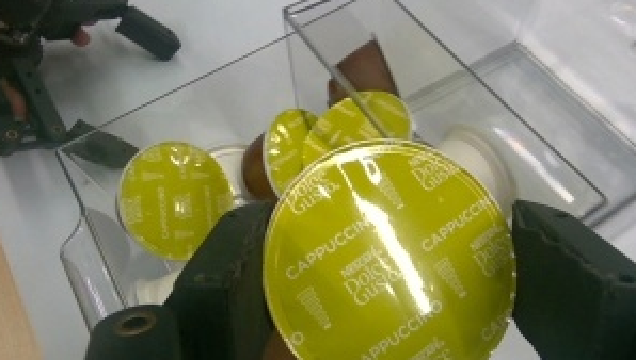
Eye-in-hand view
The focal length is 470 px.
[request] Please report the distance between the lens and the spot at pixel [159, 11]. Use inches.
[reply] 15.4
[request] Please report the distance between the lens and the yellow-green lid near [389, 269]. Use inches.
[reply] 3.4
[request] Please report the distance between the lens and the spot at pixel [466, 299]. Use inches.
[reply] 3.4
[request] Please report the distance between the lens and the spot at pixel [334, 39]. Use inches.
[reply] 8.9
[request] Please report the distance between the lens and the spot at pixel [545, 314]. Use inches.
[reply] 3.1
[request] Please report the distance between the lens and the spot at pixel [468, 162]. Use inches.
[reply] 8.0
